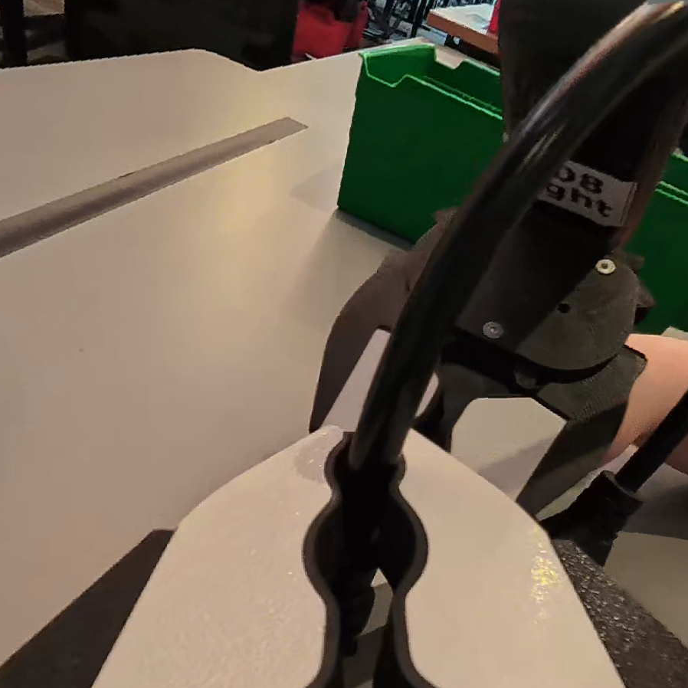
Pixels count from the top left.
the surface at (x=40, y=260) depth (from camera):
32 centimeters
the surface at (x=161, y=473) observed depth:
23 centimeters
sensor-to-surface at (x=365, y=53) distance:
47 centimeters
the surface at (x=264, y=611) depth estimate:
8 centimeters
camera depth of the surface at (x=76, y=249):
34 centimeters
